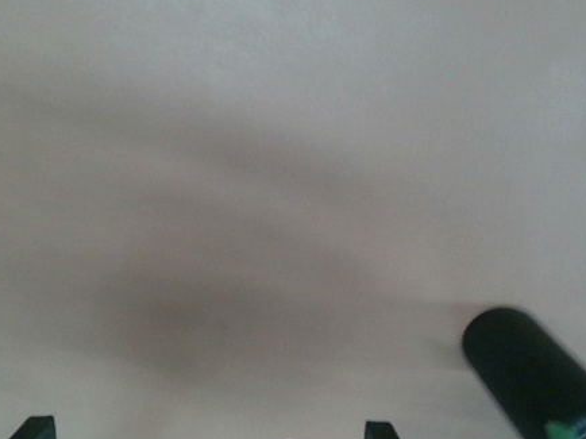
camera-nearest of the surface at (138, 385) and the surface at (130, 84) = the surface at (130, 84)
the surface at (443, 80) camera distance = 54.5 centimeters
depth reading for the surface at (481, 399) = 67.9 centimeters
depth reading for the surface at (376, 314) = 62.2 centimeters
the surface at (386, 254) z-depth = 59.9 centimeters
